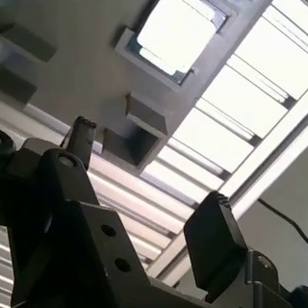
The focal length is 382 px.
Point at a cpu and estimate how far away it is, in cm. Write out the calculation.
Position in the image: (175, 30)
Endpoints: (151, 10), (204, 47)
Span in the image = sqrt((204 - 151)^2 + (47 - 10)^2) = 65 px
Actual span: about 4.3 cm
Distance = focal length * actual span / span in the image = 382 * 4.3 / 65 = 25.3 cm
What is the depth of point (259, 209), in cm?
117.6
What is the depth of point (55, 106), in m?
0.292
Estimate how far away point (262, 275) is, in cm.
11.0
